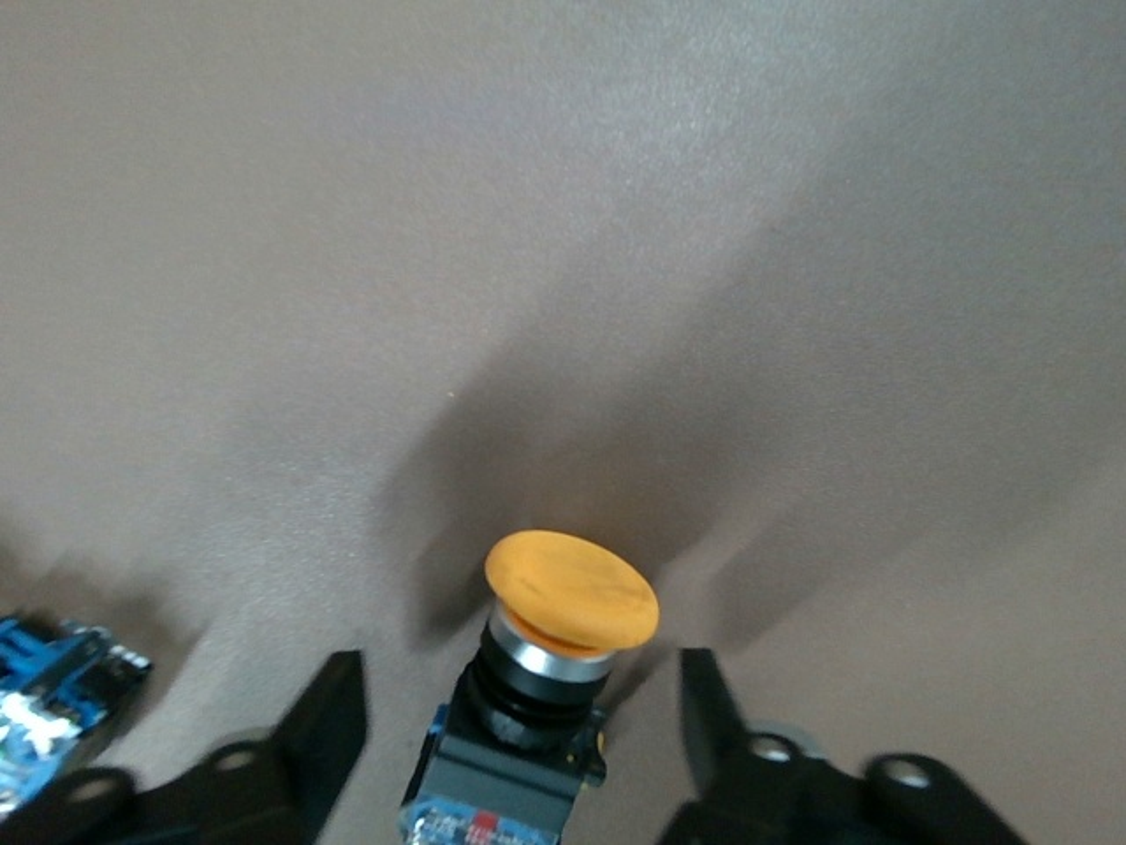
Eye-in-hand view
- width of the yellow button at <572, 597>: 3.7 centimeters
